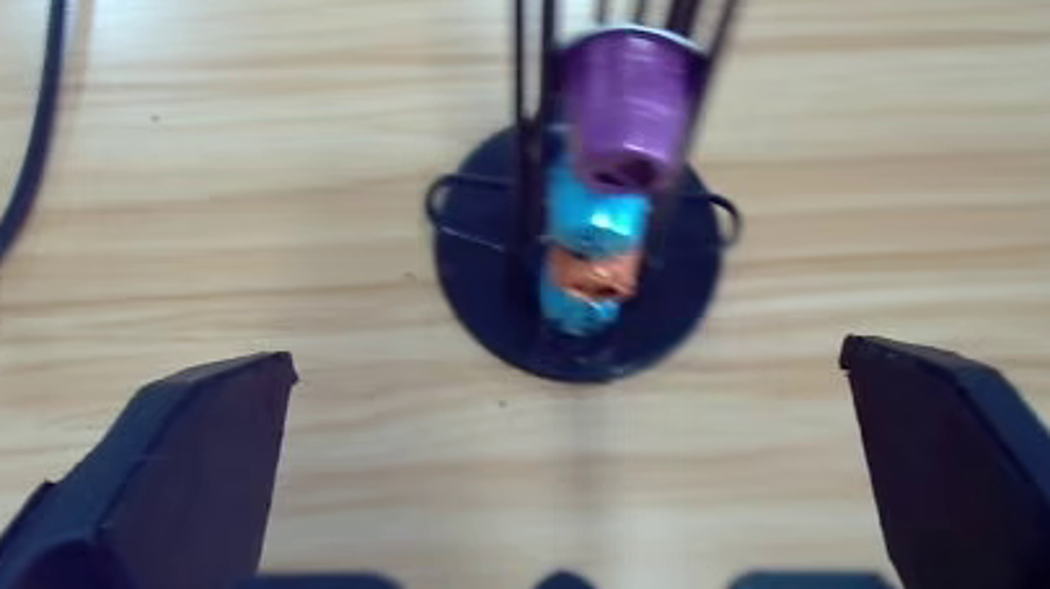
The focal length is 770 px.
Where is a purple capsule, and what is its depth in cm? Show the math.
Pixel: (629, 76)
Endpoints: (620, 192), (637, 30)
Span in pixels = √((637 − 620)² + (192 − 30)²) = 163 px
Real span ≈ 3.3 cm
Depth = focal length × real span ÷ span in pixels = 770 × 3.3 ÷ 163 = 15.6 cm
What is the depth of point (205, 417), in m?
0.094
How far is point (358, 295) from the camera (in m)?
0.288
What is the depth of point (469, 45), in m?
0.319
